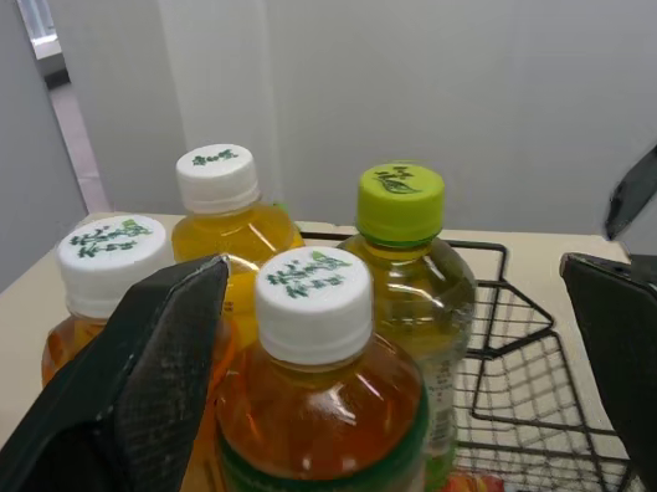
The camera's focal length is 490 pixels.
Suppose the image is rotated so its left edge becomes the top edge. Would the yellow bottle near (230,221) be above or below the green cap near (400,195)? above
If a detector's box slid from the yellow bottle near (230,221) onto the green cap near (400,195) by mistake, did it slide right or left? right
